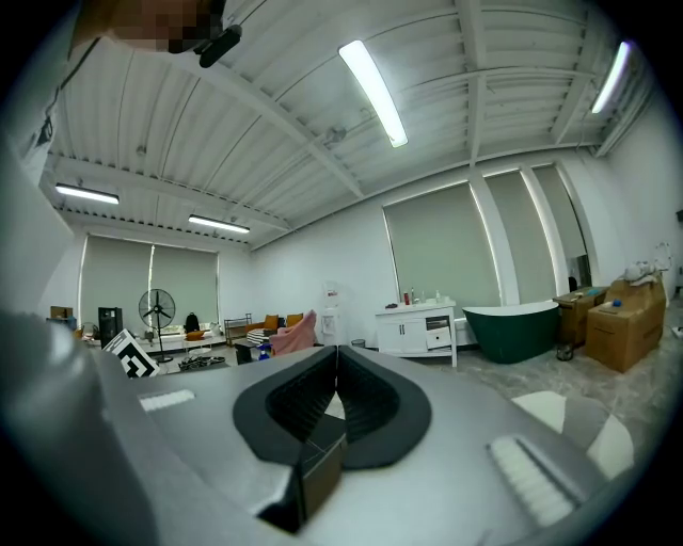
**Which has more distance from the camera: the point at x=315, y=132 or the point at x=361, y=290?**
The point at x=361, y=290

**Which sits in front relative to the camera, the point at x=433, y=327 or the point at x=318, y=306?**
The point at x=433, y=327

**I want the one farther from the camera, the point at x=418, y=228 or the point at x=444, y=315.**
The point at x=418, y=228

**How far do you reckon the point at x=361, y=290 is from the point at x=335, y=207?**
162 cm

**From this vantage point, how far off is the point at x=335, y=207?**
295 cm

**Please determine how far apart the point at x=418, y=228 and the point at x=444, y=315 are.**
142 cm

